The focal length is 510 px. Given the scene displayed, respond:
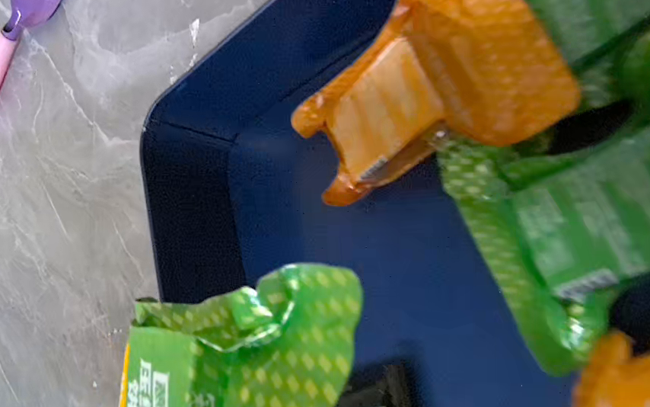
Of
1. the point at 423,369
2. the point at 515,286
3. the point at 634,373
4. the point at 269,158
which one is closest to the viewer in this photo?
the point at 634,373

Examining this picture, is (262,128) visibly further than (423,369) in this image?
Yes

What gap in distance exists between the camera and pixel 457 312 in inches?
7.75

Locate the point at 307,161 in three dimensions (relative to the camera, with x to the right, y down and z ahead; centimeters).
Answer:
(-1.0, -1.7, 23.9)

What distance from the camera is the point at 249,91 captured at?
239mm

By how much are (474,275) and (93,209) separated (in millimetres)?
239

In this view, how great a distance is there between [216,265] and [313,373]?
6.47 inches

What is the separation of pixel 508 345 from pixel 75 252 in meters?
0.271

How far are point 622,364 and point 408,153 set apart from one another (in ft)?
0.280

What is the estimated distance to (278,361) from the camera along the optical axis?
8.6 cm

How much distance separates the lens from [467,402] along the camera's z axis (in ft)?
0.627

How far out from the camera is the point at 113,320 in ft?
0.978

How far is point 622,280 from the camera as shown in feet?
0.527

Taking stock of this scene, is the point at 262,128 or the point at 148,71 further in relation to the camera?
the point at 148,71

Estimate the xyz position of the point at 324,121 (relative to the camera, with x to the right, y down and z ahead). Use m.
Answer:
(-0.002, -0.030, 0.221)

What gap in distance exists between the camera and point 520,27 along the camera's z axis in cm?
17.9

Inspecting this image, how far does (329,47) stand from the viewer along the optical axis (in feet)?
0.755

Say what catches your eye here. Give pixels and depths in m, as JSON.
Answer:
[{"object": "green cookie packet", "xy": [240, 384], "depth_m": 0.088}]
